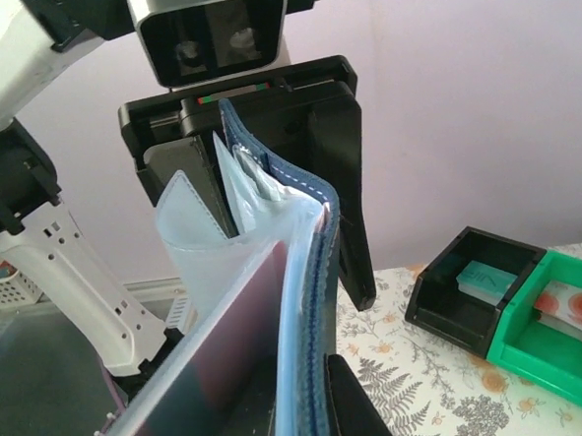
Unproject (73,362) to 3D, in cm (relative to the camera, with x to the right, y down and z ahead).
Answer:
(-35.8, 23.9, 69.4)

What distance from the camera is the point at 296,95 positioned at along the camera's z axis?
169 millimetres

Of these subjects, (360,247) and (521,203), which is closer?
(360,247)

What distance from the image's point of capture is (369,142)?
0.655 metres

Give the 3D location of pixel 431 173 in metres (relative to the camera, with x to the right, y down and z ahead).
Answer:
(0.228, -0.071, 0.678)

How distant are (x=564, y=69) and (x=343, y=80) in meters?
0.558

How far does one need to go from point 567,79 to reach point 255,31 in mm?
625

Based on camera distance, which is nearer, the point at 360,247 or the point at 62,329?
the point at 360,247

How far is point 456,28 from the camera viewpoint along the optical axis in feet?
1.844

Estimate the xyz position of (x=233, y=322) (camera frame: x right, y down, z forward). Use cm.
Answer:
(-1.1, 1.9, 7.9)

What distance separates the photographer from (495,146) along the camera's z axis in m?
0.648

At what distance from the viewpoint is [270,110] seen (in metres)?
0.164

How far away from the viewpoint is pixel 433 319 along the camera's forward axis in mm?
564

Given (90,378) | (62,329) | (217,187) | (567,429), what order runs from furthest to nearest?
(62,329) > (90,378) > (567,429) > (217,187)

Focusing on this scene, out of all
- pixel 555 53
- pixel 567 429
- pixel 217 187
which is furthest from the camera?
pixel 555 53

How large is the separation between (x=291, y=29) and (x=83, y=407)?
0.614 metres

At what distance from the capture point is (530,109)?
614 mm

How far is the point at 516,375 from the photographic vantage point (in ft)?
1.613

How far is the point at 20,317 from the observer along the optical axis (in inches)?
32.68

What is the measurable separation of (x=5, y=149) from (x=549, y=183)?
738 millimetres

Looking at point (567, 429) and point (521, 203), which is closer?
point (567, 429)

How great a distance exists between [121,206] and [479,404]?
63.1 centimetres

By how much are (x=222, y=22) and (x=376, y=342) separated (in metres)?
0.558
